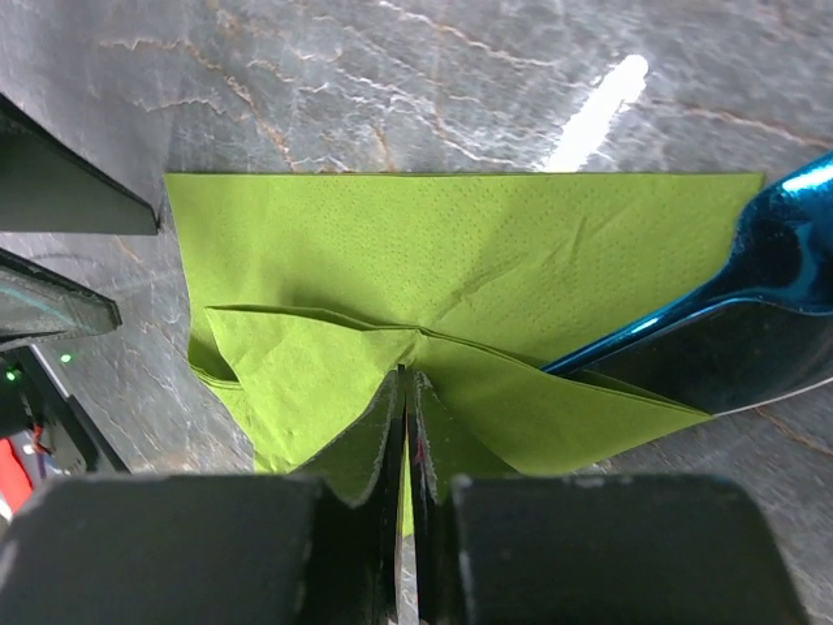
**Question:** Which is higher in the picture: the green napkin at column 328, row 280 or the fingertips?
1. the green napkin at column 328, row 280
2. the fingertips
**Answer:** 1. the green napkin at column 328, row 280

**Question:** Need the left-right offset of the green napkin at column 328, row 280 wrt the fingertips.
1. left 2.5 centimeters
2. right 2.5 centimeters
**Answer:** 1. left 2.5 centimeters

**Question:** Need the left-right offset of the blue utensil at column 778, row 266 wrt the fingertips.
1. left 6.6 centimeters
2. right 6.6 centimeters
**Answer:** 2. right 6.6 centimeters

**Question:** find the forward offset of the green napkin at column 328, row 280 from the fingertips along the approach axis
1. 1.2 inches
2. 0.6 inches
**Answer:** 1. 1.2 inches

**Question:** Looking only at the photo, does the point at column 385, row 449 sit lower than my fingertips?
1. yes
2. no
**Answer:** 1. yes

